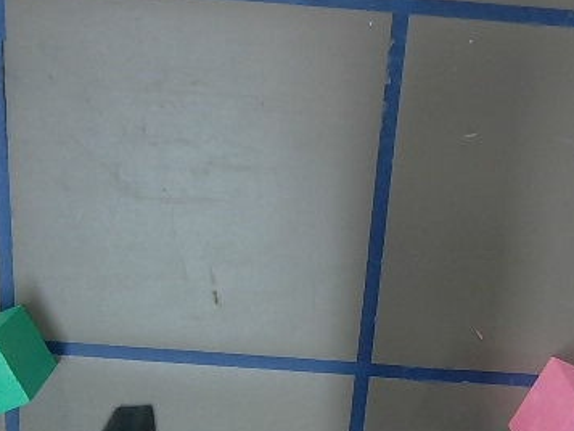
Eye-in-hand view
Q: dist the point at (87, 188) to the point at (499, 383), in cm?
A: It comes to 30.1 centimeters.
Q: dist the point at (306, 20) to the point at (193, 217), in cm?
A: It comes to 14.1 centimeters.
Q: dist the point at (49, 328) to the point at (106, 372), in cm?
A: It comes to 4.8 centimeters.
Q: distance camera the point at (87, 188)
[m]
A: The camera is 0.481 meters from the point at (87, 188).
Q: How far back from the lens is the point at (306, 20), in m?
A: The depth is 0.447 meters.
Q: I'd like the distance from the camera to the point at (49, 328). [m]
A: Maybe 0.508 meters.
